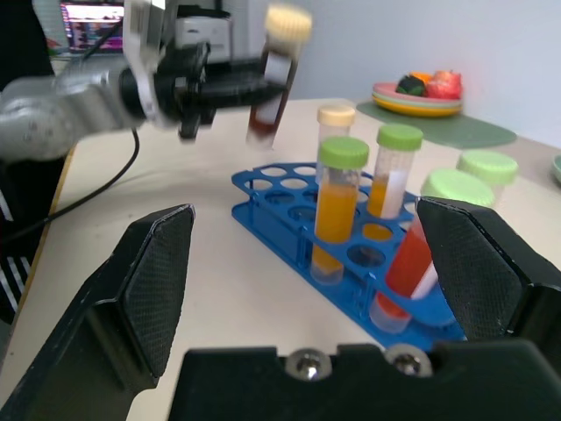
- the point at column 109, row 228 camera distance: 13.4 inches
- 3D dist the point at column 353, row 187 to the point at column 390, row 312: 3.6 inches
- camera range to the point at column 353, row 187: 10.1 inches
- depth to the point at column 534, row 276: 2.4 inches
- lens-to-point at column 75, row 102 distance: 11.2 inches
